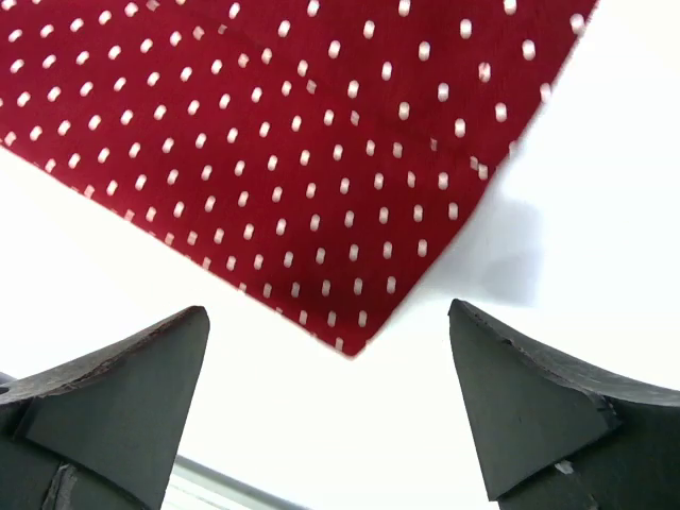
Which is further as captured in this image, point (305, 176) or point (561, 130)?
point (305, 176)

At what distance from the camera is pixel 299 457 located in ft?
0.82

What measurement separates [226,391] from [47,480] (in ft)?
0.59

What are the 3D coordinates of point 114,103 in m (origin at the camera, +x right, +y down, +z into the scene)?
(-0.092, -0.062, 0.168)

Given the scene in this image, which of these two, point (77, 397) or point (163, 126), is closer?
point (77, 397)

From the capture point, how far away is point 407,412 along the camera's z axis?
0.20 meters

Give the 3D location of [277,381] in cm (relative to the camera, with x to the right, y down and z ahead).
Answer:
(-3.4, 6.6, 22.4)

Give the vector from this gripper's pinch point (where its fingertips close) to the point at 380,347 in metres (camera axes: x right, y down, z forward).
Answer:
(0.023, 0.021, 0.040)

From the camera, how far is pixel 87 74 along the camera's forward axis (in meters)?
0.17

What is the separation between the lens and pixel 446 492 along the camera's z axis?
0.22 m

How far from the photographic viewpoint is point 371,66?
0.439ft

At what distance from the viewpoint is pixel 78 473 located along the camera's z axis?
0.251 ft

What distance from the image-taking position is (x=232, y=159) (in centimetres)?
16.4

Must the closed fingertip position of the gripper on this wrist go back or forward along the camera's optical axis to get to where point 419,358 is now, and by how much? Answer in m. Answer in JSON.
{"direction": "forward", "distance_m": 0.036}

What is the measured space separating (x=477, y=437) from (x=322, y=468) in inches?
6.13

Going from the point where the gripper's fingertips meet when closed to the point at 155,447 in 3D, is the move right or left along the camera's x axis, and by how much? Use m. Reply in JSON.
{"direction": "left", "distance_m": 0.043}

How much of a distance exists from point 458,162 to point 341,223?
0.05 metres

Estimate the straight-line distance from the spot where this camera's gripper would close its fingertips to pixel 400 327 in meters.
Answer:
0.04

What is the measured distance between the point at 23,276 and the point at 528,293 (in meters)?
0.29

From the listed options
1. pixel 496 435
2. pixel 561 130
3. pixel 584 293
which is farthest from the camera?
pixel 584 293

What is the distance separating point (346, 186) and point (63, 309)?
0.707 ft

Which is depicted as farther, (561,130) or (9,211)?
(9,211)

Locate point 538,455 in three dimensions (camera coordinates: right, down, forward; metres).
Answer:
(0.039, 0.039, 0.082)

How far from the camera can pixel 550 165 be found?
0.13 m

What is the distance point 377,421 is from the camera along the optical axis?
0.21m

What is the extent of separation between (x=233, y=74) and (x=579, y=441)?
152 mm

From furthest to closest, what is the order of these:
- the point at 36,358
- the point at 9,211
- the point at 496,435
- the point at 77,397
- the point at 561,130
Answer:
the point at 36,358 > the point at 9,211 > the point at 561,130 > the point at 496,435 > the point at 77,397
